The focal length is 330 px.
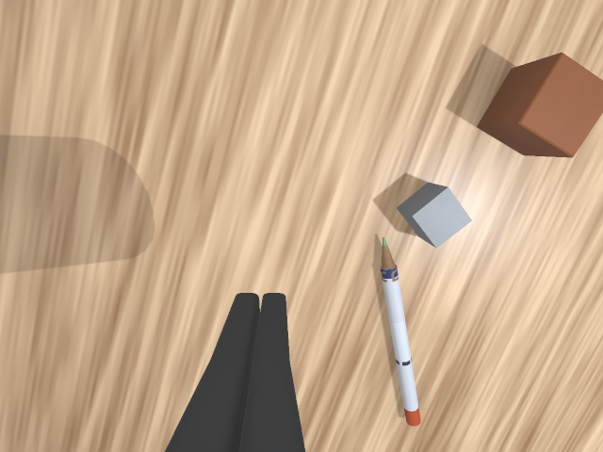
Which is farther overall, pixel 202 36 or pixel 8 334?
pixel 8 334

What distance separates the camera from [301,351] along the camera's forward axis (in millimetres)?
212

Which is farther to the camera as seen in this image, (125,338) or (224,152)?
(125,338)

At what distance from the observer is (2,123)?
6.61 inches

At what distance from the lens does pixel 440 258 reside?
204 mm

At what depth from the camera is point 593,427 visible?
0.246m

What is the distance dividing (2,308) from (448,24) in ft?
0.950

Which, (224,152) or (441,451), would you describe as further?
(441,451)

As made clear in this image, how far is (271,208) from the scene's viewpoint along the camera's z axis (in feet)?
0.619

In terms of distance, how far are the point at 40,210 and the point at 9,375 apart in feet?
0.348

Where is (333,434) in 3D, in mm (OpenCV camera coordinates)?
(22, 143, 229)

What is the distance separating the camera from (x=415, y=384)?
0.225 meters

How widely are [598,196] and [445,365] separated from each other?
0.141 m

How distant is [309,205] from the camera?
190 mm

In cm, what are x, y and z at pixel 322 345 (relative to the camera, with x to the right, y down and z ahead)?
(1.3, 7.6, 21.2)

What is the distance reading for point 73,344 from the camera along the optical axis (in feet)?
0.652

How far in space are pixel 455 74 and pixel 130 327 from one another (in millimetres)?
234

